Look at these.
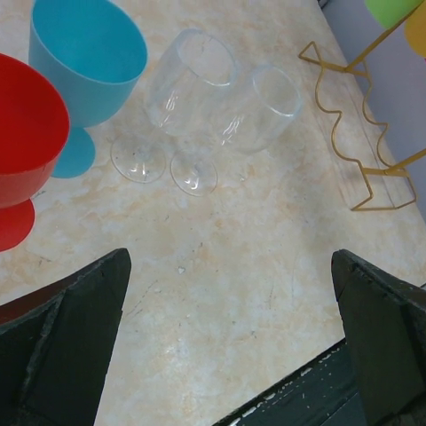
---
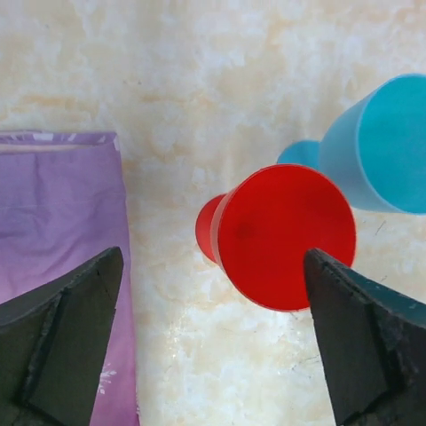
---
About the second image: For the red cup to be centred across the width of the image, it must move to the left.
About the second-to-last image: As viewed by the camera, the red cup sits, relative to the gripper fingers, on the left.
